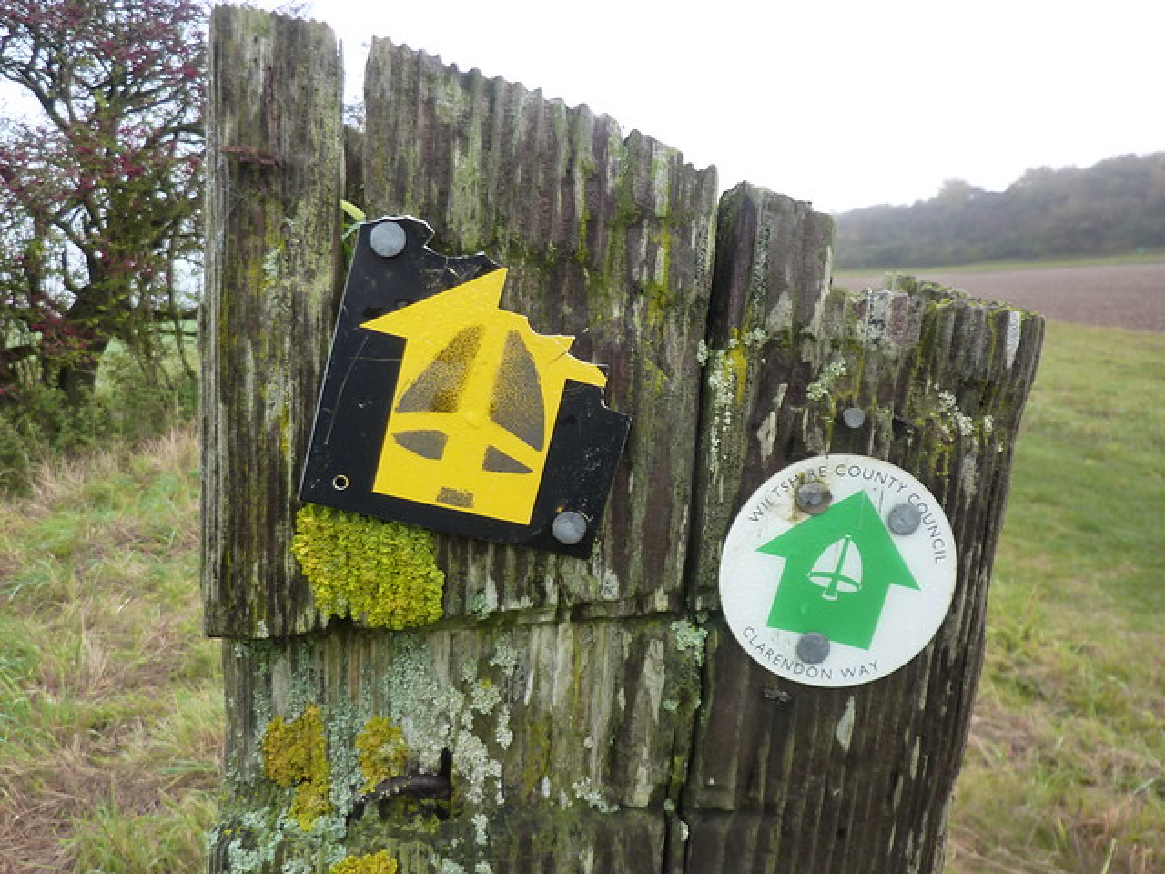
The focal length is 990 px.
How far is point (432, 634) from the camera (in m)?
0.30
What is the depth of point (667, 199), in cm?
27.8
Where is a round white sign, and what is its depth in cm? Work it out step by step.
Location: (838, 570)
Opposite edges: (738, 641), (936, 501)
Apparent size = √((936 − 738)² + (641 − 501)²) = 242 px
Real size ≈ 7.7 cm
Distance from the camera = focal length × real size / apparent size = 990 × 7.7 / 242 = 31.5 cm
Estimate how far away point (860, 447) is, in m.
0.30
